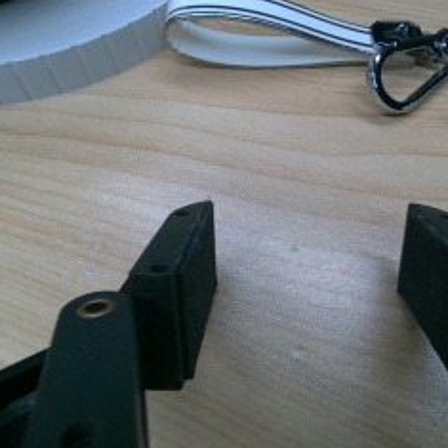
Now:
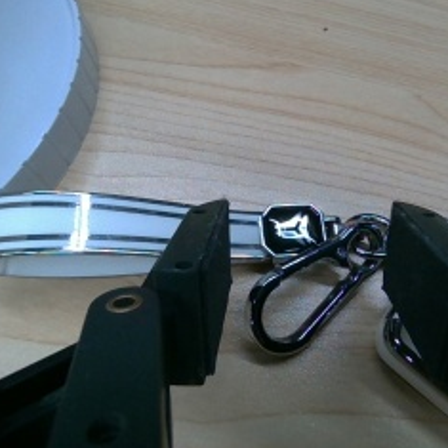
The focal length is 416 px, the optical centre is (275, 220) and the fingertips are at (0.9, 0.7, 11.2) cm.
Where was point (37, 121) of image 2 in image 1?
out of view
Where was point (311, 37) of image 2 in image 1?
out of view
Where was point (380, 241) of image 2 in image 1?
out of view
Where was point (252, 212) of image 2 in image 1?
[363, 26]
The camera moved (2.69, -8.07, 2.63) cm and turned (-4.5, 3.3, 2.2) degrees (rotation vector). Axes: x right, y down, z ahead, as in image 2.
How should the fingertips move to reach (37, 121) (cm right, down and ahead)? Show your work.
Same point in image 1: out of view, so can't triangulate
Estimated depth ≈ 12.1 cm
Right of the camera = (x − centre x) × depth / focal length = (37 − 275) × 12.1 / 416 = -6.9 cm
Down from the camera = (y − centre y) × depth / focal length = (121 − 220) × 12.1 / 416 = -2.9 cm
Offset = (right, down, depth) − fingertips = (-6.9, -2.9, 12.1) − (0.9, 0.7, 11.2) = (-7.8, -3.6, 0.9) cm
Between the fingers? no
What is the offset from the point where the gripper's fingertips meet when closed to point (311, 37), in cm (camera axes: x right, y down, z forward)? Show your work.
Same point in image 1: out of view, so can't triangulate
Estimated depth ≈ 16.1 cm
Right of the camera = (x − centre x) × depth / focal length = (311 − 275) × 16.1 / 416 = 1.4 cm
Down from the camera = (y − centre y) × depth / focal length = (37 − 220) × 16.1 / 416 = -7.1 cm
Offset = (right, down, depth) − fingertips = (1.4, -7.1, 16.1) − (0.9, 0.7, 11.2) = (0.5, -7.8, 4.9) cm
Between the fingers? no
